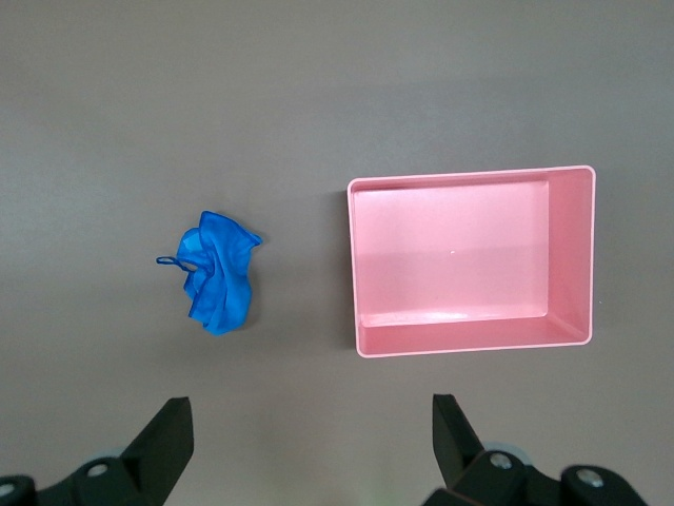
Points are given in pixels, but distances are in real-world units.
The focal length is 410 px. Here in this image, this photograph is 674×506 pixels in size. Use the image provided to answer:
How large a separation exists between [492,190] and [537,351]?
0.272 m

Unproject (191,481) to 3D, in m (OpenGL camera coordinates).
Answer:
(-0.255, -0.389, -0.694)

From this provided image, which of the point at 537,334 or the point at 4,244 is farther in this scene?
the point at 4,244

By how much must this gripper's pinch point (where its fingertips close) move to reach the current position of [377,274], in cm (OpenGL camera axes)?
(7.0, 2.9, -47.4)

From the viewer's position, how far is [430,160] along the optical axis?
2.015 ft

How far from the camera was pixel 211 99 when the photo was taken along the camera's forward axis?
0.606m

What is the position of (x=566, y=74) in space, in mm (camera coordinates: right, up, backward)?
(334, 266, -596)

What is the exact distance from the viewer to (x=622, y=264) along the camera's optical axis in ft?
2.081

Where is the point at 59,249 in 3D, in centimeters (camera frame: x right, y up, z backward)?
(-44.4, 0.8, -64.0)

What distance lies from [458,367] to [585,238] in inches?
10.72

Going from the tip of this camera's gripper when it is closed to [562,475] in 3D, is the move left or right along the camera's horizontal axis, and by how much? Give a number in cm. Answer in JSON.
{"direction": "right", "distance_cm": 6.5}

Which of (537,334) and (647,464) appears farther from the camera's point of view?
(647,464)

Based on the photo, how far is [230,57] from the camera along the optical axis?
597 millimetres

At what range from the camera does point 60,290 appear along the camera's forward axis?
0.649 metres

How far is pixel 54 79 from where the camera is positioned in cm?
60.3

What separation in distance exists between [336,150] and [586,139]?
0.376 meters

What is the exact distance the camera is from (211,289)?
0.617 metres

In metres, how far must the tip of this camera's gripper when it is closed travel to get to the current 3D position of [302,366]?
0.517

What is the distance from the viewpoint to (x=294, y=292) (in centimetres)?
64.8

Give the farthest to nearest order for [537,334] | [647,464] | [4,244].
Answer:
1. [647,464]
2. [4,244]
3. [537,334]

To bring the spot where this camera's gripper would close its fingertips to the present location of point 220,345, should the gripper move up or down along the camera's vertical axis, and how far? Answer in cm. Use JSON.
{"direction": "down", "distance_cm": 8.8}

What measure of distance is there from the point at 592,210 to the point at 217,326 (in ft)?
1.793

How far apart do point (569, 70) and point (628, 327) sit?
412 millimetres

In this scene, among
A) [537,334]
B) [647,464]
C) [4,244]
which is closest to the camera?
[537,334]

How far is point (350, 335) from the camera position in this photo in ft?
2.148

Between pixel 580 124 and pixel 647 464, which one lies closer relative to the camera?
pixel 580 124

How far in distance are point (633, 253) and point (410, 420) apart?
442 mm
